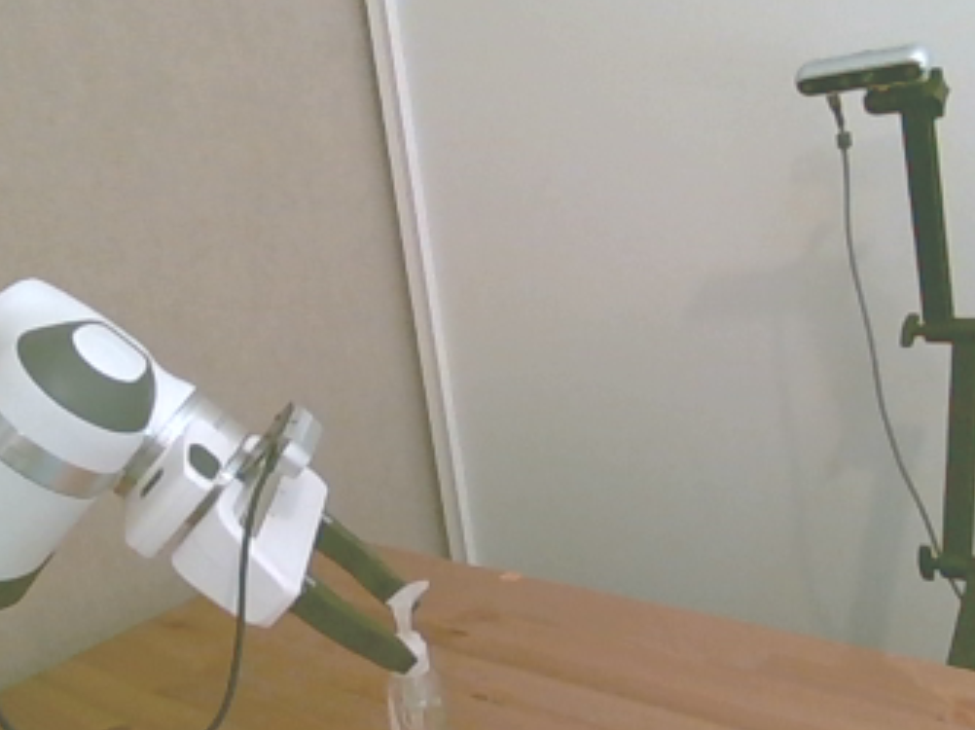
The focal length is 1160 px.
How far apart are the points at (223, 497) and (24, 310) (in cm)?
16.6
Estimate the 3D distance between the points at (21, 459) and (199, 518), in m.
0.110
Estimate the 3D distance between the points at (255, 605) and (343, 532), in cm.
15.0
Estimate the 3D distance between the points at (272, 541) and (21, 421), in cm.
17.4
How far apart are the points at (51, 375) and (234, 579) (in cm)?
16.1
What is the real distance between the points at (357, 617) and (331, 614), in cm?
1.7
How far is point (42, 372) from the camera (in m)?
0.633
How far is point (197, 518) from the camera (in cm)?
70.2
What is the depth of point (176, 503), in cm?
69.6
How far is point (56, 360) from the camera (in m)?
0.640
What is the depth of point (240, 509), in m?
0.746
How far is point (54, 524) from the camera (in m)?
0.665
